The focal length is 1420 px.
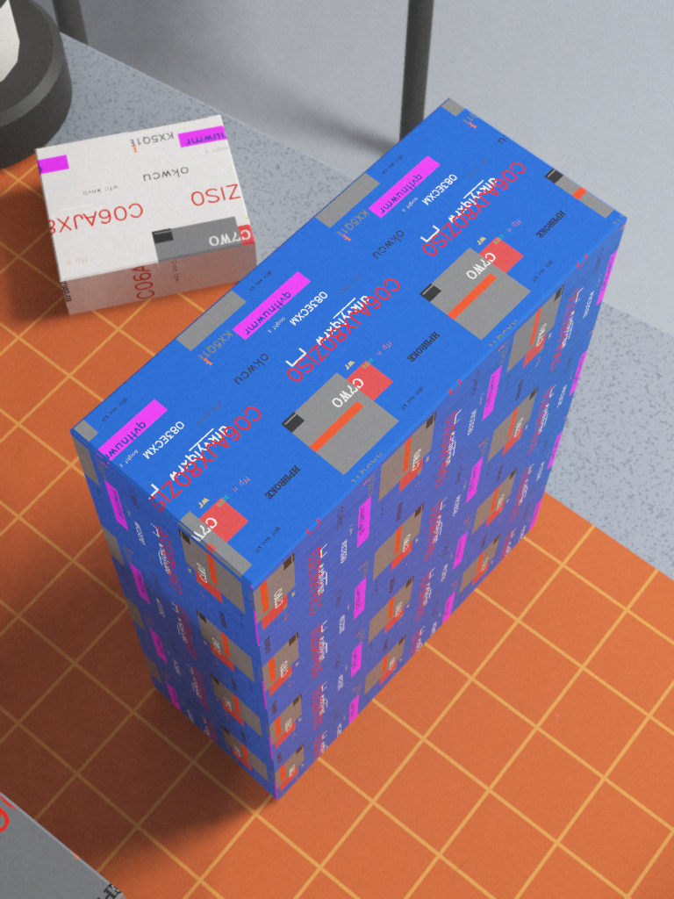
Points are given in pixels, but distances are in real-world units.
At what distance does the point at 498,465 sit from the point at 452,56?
1.482 m

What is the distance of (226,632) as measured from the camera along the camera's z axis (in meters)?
0.406

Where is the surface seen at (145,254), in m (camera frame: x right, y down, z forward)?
(-0.084, -0.086, 0.623)

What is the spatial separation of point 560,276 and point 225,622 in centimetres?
13.5

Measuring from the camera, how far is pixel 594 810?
0.537 meters

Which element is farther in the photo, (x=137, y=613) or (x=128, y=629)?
(x=128, y=629)

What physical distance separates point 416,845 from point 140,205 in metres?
0.301

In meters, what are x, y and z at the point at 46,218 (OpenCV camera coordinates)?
(-0.136, -0.108, 0.665)

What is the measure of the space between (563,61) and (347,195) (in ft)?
5.045

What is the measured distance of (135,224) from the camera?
2.067 ft

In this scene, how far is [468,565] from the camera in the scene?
539 millimetres

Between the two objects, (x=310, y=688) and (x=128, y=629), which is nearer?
(x=310, y=688)

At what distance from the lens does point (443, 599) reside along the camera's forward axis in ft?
1.778

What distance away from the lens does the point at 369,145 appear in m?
1.788

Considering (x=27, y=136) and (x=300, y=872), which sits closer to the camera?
(x=300, y=872)

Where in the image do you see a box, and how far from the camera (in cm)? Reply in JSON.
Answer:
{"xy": [349, 437], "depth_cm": 37.2}

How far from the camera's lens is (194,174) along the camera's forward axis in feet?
2.111

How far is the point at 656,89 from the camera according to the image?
1835mm
